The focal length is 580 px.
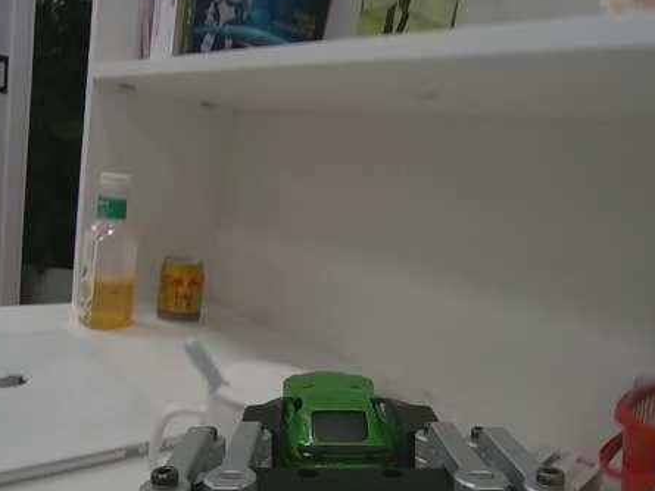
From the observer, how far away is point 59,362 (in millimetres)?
581

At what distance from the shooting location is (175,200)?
0.929m

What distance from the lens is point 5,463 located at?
1.260ft

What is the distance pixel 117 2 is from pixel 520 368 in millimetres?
714

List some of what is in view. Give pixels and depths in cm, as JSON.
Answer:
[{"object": "green toy car", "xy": [336, 421], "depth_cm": 18.0}]

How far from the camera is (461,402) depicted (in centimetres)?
65.7

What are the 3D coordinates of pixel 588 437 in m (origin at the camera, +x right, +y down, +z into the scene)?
(0.256, 0.189, 0.558)

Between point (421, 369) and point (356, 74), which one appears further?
point (421, 369)

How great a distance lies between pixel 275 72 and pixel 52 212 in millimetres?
2330

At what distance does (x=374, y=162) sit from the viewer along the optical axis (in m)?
0.756

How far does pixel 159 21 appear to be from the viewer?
0.784 metres

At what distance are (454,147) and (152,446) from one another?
1.536 ft

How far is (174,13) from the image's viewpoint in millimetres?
753

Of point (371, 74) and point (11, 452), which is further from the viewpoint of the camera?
point (371, 74)

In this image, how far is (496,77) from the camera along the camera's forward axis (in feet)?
1.435

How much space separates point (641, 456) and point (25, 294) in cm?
263.3

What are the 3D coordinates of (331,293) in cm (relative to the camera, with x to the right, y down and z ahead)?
(0.6, 6.8, 80.6)

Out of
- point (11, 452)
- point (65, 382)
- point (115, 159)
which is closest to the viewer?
point (11, 452)
